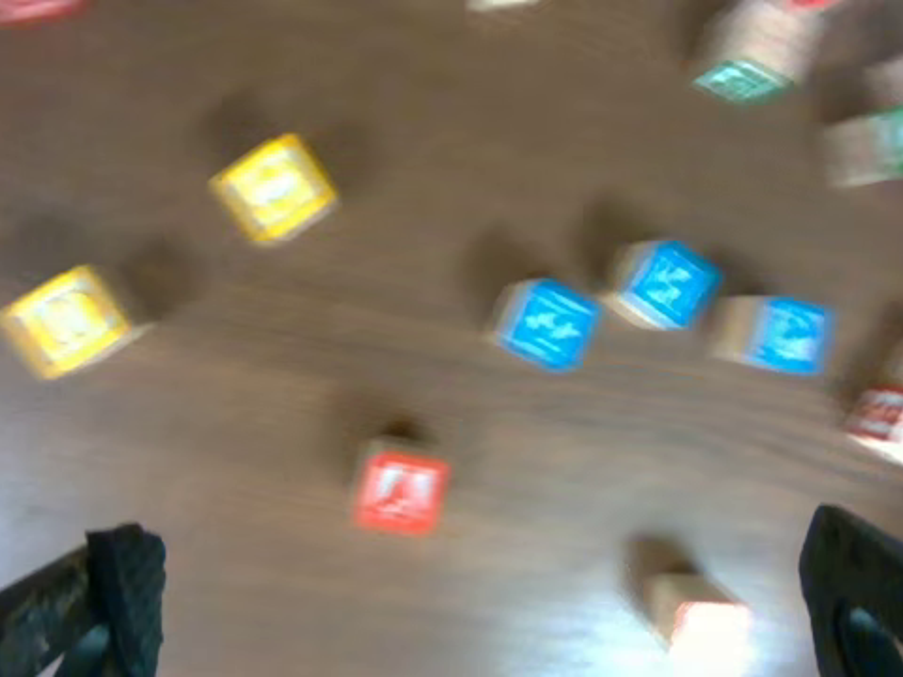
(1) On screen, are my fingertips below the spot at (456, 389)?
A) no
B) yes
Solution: B
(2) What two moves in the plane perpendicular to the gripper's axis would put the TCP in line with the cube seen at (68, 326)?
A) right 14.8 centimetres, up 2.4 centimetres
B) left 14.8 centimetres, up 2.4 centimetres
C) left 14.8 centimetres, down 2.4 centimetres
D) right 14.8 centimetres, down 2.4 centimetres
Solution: C
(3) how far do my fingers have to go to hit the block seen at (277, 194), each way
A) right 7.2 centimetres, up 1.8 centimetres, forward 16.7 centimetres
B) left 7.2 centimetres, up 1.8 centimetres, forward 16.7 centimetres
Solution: B
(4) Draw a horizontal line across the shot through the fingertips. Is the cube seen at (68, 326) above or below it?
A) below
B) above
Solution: B
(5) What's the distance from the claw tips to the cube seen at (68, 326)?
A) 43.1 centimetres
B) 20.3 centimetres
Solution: B
